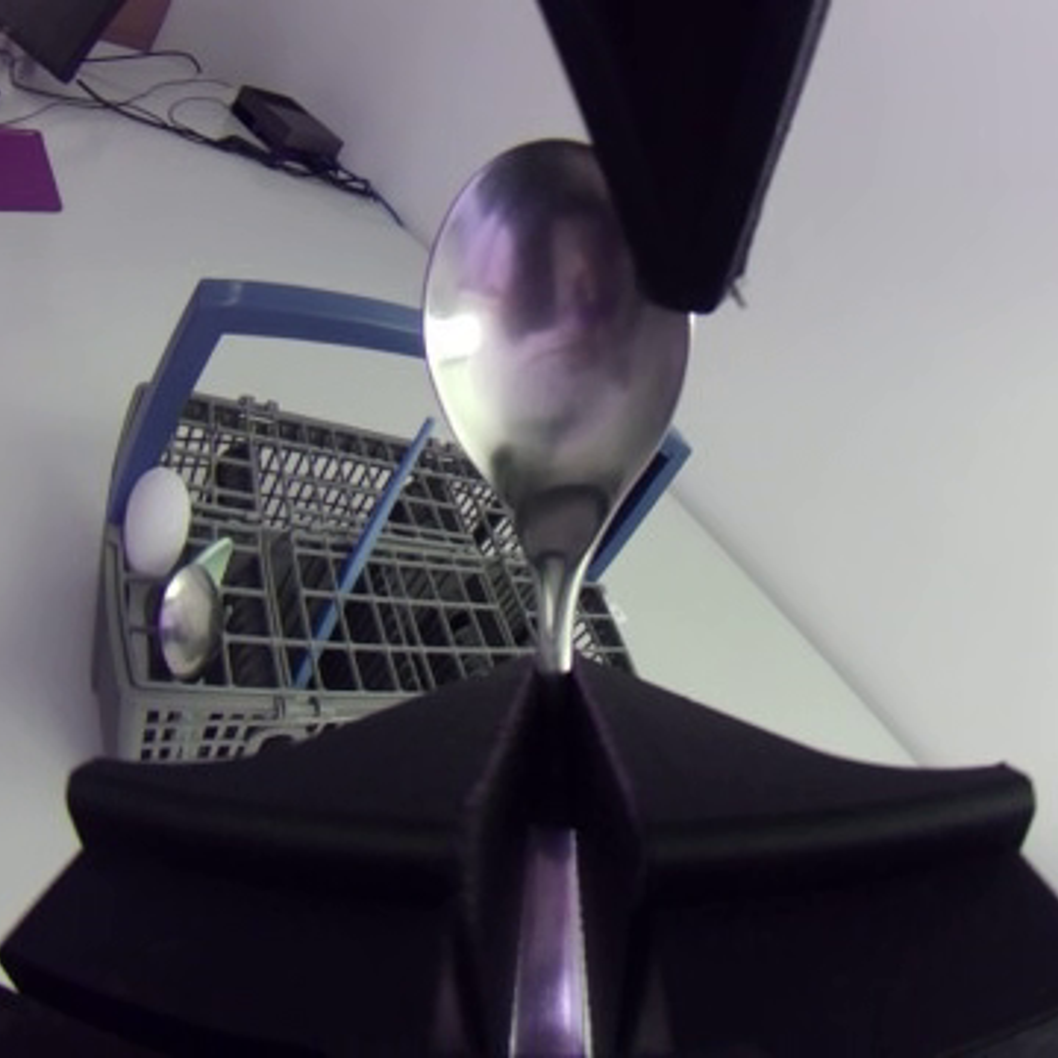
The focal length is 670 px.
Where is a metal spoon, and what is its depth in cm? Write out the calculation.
Location: (553, 324)
Edge pixels: (457, 440), (685, 355)
Size in pixels = sqrt((685 - 457)**2 + (440 - 355)**2) = 243 px
Physical size ~ 4.0 cm
Distance = focal length * physical size / size in pixels = 670 * 4.0 / 243 = 11.0 cm
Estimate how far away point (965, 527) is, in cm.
63.0
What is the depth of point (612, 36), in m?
0.08
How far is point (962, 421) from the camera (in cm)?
61.8
